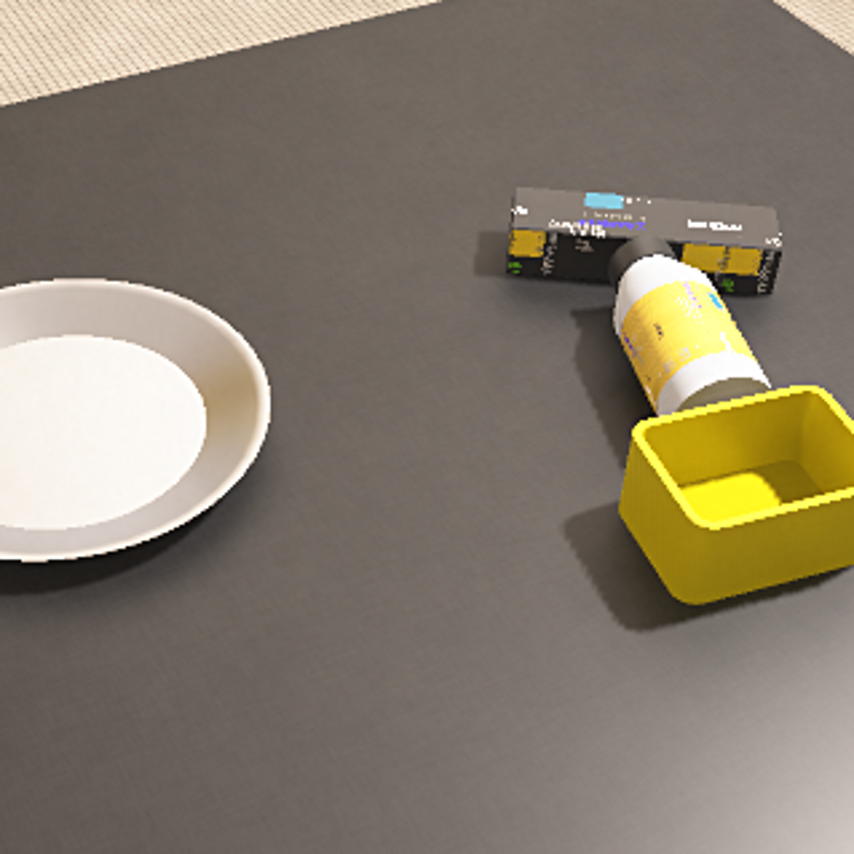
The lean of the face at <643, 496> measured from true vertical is 0 deg.
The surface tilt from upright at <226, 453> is 66 deg.
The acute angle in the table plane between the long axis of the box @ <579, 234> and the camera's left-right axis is 5 deg.
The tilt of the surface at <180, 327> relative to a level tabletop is 24 deg.
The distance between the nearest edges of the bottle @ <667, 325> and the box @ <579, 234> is 1 centimetre.
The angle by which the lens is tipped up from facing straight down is 48 deg.
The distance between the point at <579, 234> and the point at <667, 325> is 9 centimetres.
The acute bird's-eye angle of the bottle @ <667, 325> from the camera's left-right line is 77 deg.
